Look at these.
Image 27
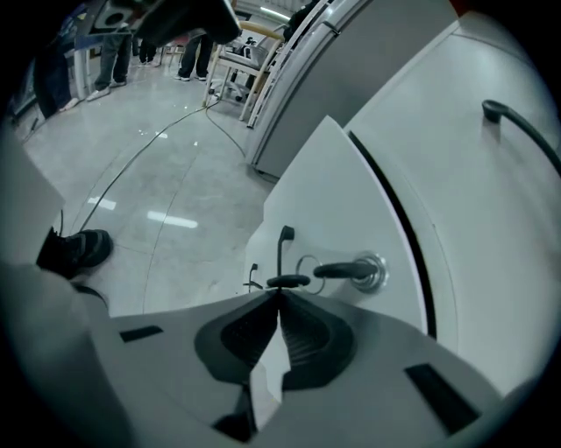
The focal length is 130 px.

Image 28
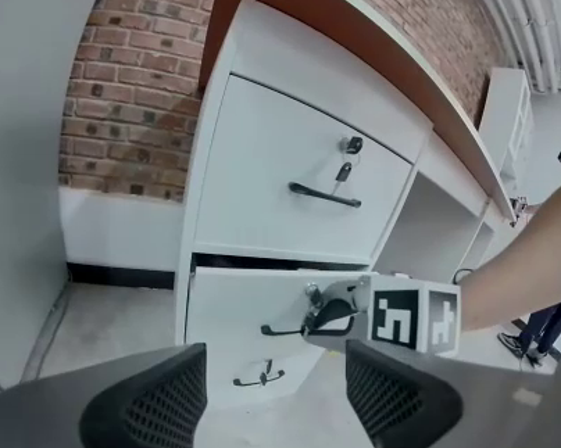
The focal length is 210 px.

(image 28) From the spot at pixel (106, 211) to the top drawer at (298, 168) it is 27 inches.
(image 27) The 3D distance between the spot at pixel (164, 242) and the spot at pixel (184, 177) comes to 12 inches.
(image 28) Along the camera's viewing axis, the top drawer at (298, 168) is 9 inches out.
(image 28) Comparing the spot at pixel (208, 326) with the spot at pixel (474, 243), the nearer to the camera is the spot at pixel (208, 326).
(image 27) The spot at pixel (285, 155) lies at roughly 24 inches from the camera.
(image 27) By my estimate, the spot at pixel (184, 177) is 19 inches from the camera.
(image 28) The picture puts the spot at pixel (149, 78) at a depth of 21 inches.
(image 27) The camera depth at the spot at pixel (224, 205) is 21 inches.
